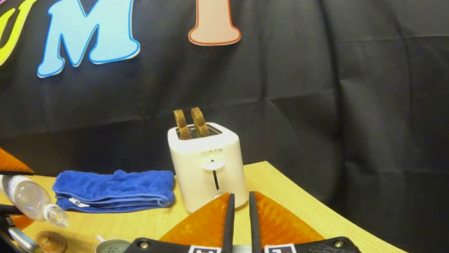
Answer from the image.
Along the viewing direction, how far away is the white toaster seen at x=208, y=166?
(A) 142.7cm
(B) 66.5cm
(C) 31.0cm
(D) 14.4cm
(C)
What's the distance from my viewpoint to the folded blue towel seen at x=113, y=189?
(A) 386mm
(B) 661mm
(A)
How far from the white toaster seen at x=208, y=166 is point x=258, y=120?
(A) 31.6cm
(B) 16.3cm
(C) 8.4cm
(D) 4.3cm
(A)
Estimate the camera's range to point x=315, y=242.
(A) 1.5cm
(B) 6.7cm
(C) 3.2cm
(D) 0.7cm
(B)
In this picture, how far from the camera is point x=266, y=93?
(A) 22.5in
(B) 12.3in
(A)
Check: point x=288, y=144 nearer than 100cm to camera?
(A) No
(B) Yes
(B)
